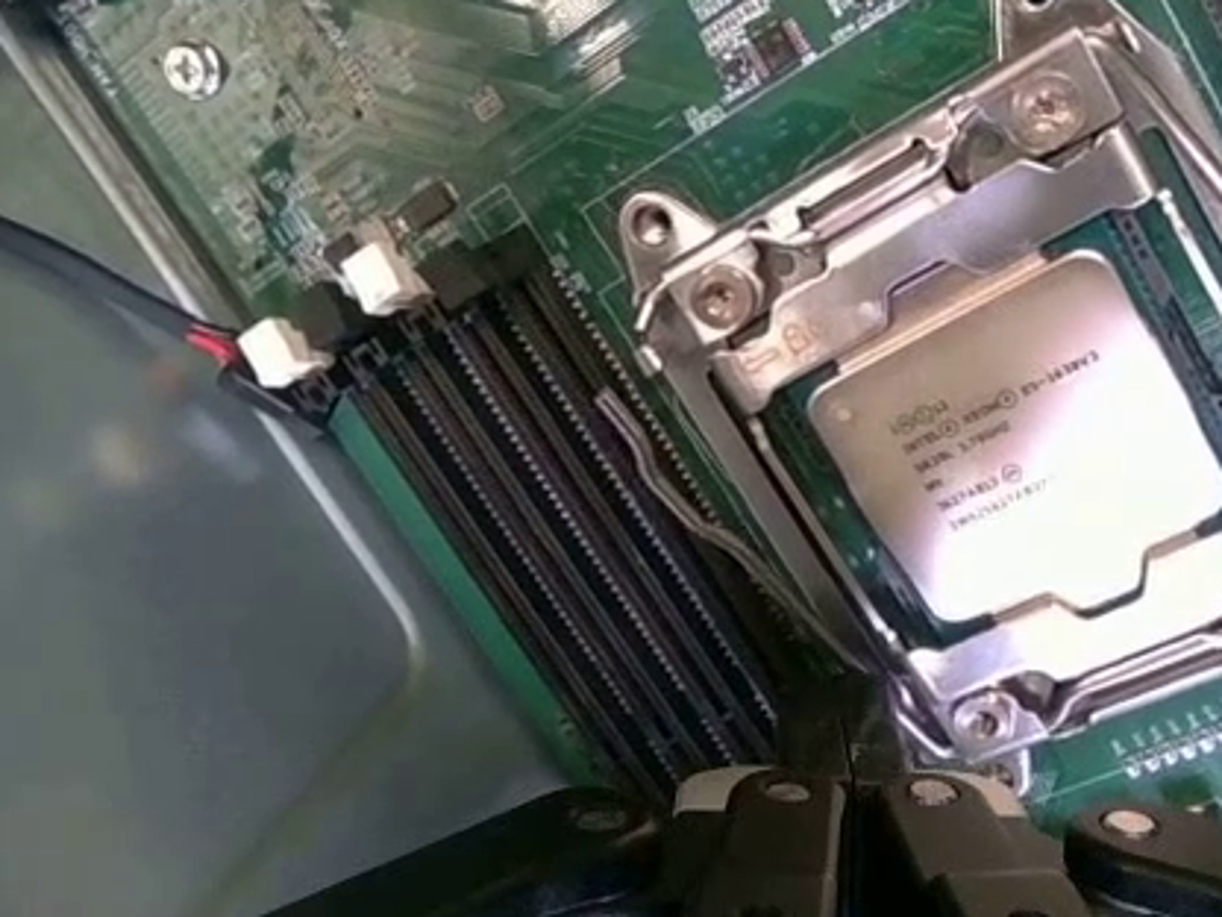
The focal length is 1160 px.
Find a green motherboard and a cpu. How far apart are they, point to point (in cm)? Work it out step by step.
Green motherboard: pixel (776, 4), depth ≈ 14.4 cm
Cpu: pixel (1026, 439), depth ≈ 14.6 cm
Gap in the image plane ≈ 6.3 cm
Depth gap = 14.6 - 14.4 = 0.2 cm
Distance = √(gap in the image plane² + depth gap²) = √(6.3² + 0.2²) = 6.3 cm
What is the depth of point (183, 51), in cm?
16.2
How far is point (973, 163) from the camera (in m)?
0.141
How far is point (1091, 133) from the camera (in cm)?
13.5
